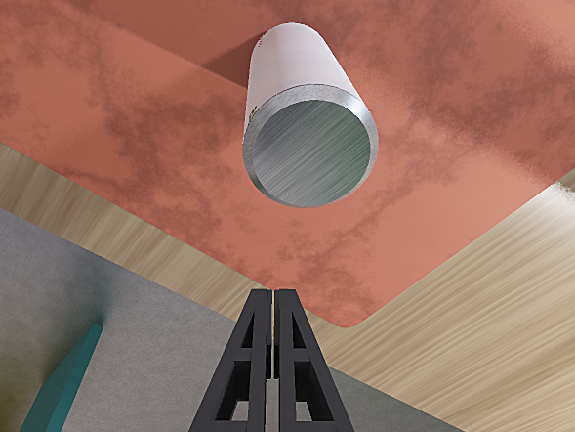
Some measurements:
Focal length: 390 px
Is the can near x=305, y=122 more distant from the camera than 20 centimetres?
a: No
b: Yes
a
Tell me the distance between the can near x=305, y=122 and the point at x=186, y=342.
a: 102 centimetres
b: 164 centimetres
b
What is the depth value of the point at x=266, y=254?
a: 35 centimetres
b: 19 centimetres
a
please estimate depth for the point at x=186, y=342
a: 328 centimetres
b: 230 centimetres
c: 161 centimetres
c
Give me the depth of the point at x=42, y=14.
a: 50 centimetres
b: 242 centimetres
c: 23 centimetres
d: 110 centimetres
c
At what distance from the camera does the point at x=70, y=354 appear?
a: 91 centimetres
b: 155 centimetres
b
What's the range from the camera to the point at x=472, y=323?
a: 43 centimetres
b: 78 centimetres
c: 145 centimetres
a
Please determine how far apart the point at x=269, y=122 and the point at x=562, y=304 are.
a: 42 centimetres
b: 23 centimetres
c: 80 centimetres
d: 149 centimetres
a
